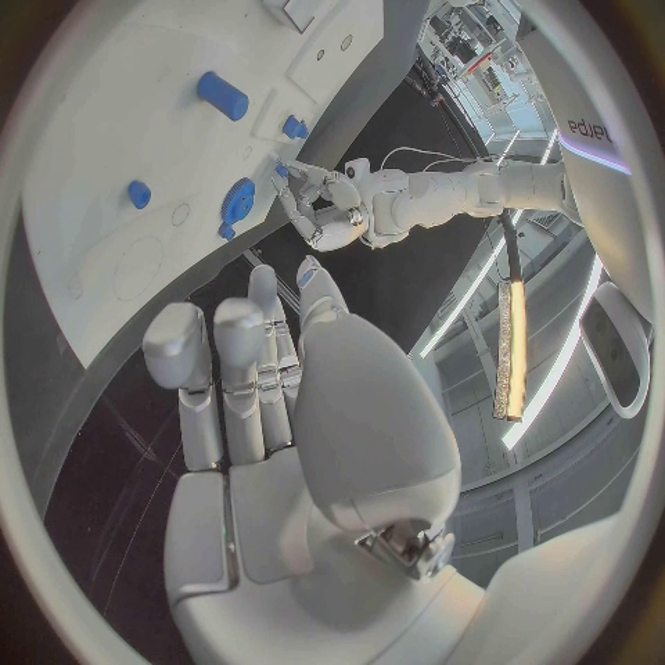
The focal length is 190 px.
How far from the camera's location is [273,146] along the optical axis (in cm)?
22.2

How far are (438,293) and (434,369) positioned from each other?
5.830 ft

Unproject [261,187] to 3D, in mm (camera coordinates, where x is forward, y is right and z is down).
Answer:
(284, -114, -203)

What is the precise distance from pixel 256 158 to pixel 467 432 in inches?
110.32

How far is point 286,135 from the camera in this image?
211 mm

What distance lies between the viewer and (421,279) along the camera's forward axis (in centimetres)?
107.9

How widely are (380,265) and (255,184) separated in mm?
913

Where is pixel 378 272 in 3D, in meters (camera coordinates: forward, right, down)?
(1.071, 0.316, -0.281)

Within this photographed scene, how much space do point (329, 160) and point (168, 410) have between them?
920 millimetres

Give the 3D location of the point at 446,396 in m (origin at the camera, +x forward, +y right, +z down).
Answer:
(2.286, 1.721, 0.752)

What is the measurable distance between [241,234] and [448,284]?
1.230 meters

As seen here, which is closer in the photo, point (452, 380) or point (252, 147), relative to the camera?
point (252, 147)

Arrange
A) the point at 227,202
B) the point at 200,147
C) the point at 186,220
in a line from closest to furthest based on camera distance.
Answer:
1. the point at 200,147
2. the point at 186,220
3. the point at 227,202

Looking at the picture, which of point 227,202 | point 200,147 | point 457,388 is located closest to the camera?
point 200,147

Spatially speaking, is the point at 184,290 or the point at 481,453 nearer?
the point at 184,290

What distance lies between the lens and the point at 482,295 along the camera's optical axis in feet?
9.251

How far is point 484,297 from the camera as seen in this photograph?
109.98 inches

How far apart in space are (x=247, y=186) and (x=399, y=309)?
1.116 m

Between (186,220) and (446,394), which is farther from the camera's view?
(446,394)

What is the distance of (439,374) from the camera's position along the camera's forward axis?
8.268 ft

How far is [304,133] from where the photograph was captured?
0.221m

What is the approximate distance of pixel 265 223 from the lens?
1.422ft

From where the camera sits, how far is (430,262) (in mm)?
1037
